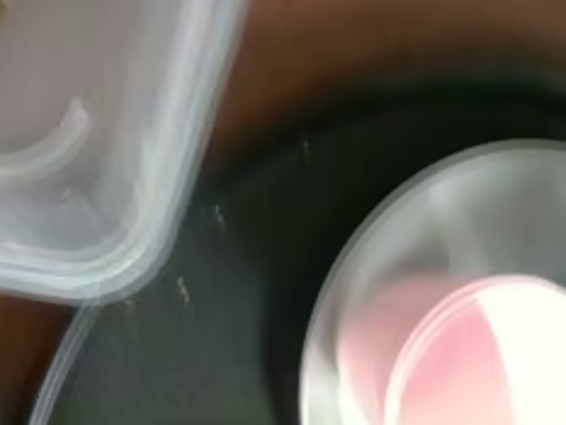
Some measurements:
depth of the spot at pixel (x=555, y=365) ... 23.9cm
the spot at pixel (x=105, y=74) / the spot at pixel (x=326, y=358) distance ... 13.0cm
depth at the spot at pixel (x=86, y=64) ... 27.7cm
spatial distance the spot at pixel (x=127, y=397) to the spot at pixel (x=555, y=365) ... 15.0cm
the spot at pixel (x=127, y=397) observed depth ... 28.8cm
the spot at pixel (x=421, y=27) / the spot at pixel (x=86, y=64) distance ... 12.8cm
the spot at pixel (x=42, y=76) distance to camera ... 27.4cm
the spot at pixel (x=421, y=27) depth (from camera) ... 31.4cm
